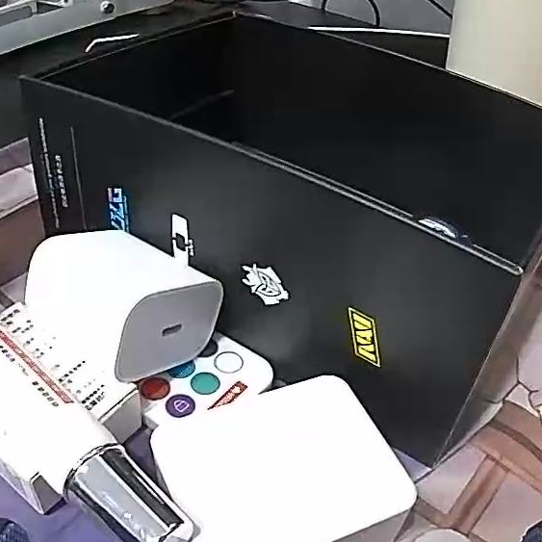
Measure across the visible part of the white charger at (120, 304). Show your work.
Physical size ≈ 5.8 cm
Opposite edges: (32, 257), (202, 348)
Size in pixels = √((202 - 32)² + (348 - 257)²) = 193 px
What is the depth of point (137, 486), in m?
0.120
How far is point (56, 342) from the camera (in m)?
0.161
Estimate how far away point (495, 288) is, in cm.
12.1
